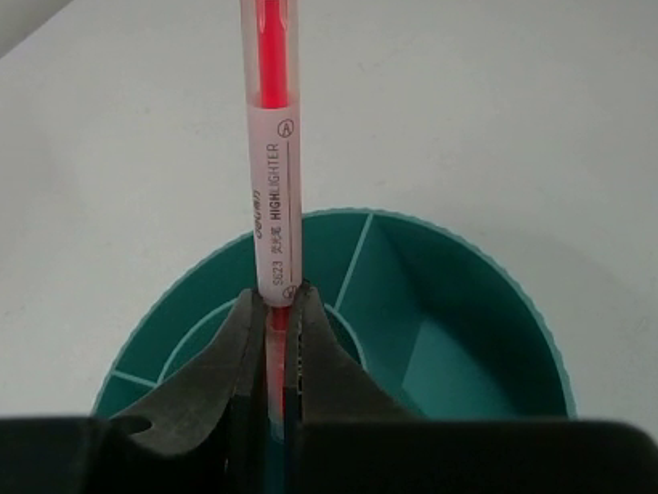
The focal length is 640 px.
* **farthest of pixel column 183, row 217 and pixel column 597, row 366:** pixel column 183, row 217
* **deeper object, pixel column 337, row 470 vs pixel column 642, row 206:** pixel column 642, row 206
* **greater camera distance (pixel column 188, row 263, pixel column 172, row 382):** pixel column 188, row 263
